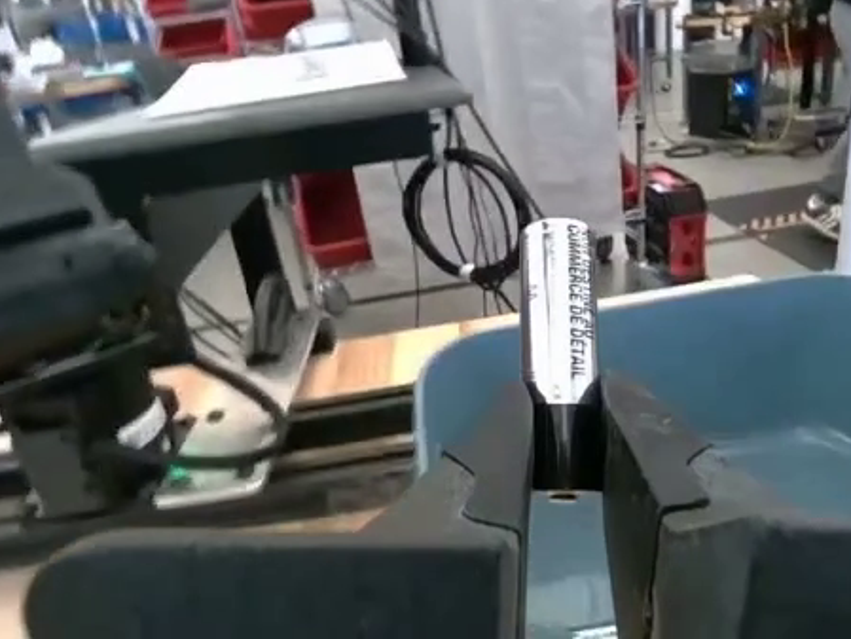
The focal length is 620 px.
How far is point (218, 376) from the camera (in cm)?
33.4
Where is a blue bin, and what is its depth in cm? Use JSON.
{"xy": [783, 361], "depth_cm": 28.1}
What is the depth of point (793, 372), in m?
0.282
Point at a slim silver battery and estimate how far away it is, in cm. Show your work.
Pixel: (556, 247)
Edge pixels: (553, 218), (566, 487)
Apparent span = sqrt((566 - 553)^2 + (487 - 218)^2) = 269 px
Real span ≈ 4.9 cm
Depth = focal length * real span / apparent span = 620 * 4.9 / 269 = 11.3 cm
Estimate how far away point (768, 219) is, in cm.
288.8
